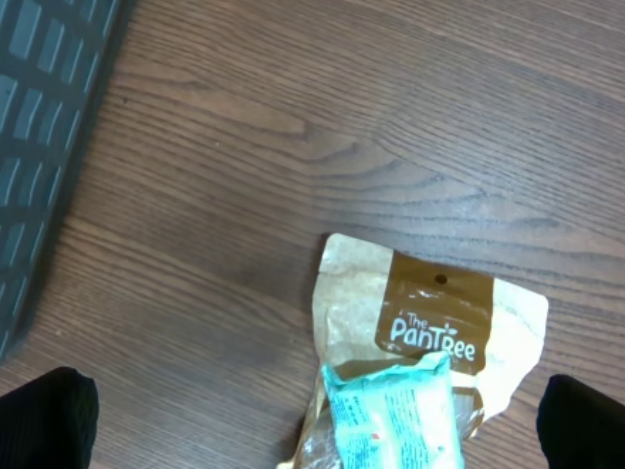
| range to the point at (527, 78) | 31.4 cm |
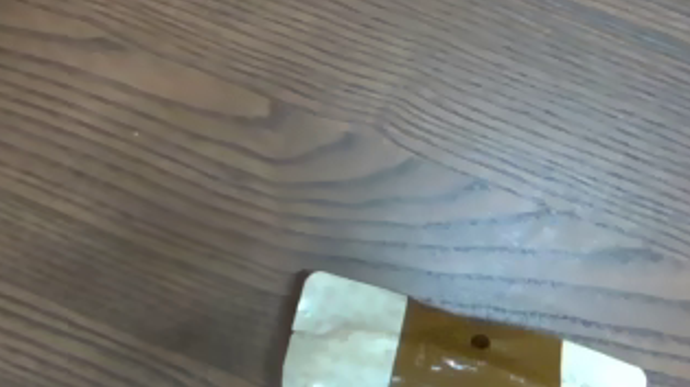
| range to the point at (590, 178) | 32.9 cm |
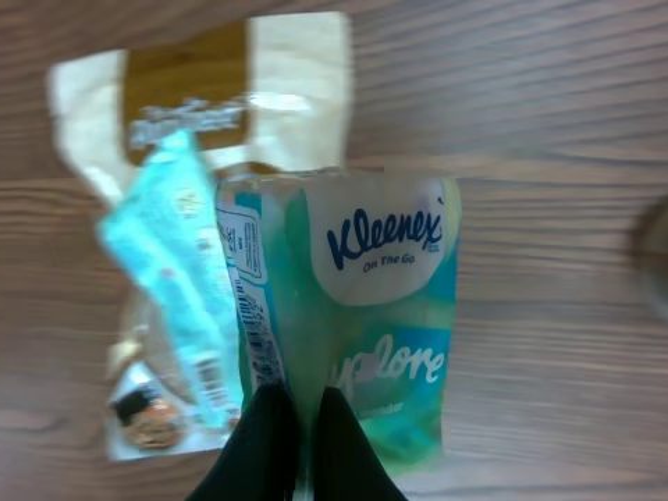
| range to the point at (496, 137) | 21.8 cm |
